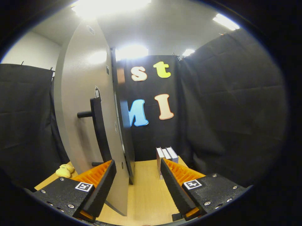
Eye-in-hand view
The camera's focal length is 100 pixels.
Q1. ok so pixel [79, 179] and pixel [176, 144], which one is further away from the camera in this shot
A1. pixel [176, 144]

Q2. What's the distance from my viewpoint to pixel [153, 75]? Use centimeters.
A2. 111.2cm

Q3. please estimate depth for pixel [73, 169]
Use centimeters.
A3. 55.9cm

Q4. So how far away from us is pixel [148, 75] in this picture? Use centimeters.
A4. 111.0cm

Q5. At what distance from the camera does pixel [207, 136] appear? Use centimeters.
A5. 81.3cm

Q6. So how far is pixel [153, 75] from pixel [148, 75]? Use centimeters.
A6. 5.2cm

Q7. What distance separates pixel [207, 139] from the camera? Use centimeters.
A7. 81.4cm

